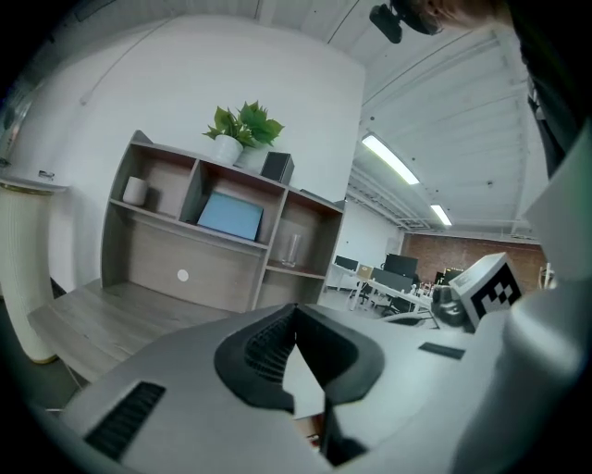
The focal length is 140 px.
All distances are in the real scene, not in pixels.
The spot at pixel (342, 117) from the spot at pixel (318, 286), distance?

95.4 cm

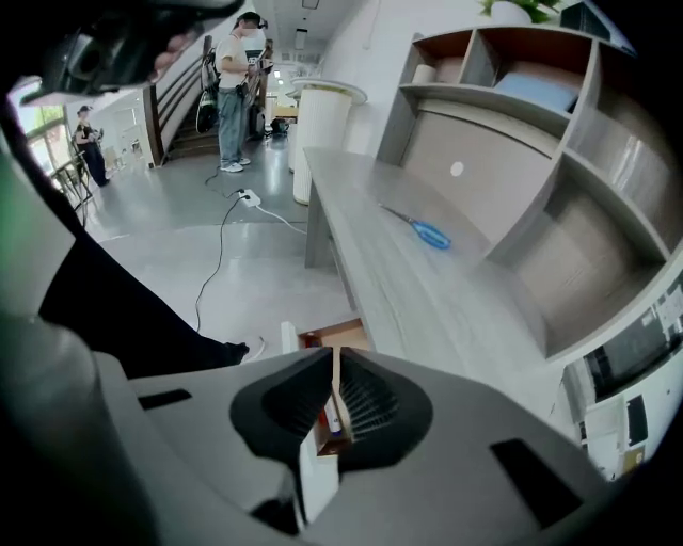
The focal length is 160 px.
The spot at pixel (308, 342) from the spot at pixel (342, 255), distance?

17.3 cm

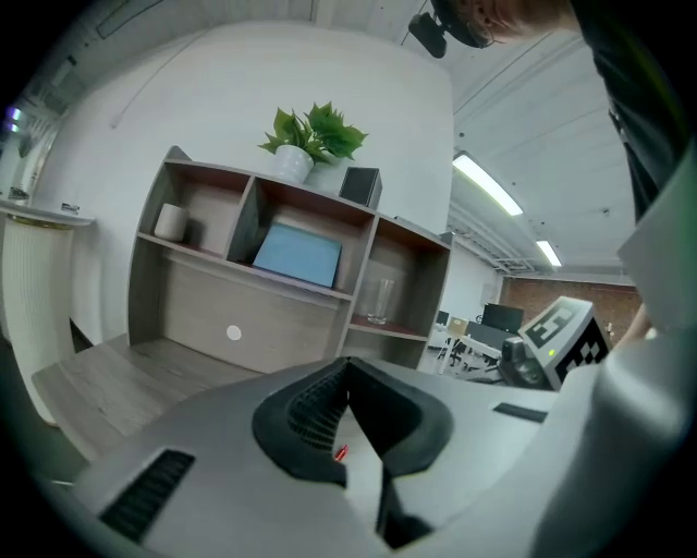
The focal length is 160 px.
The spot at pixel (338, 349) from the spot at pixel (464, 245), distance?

437.5 cm

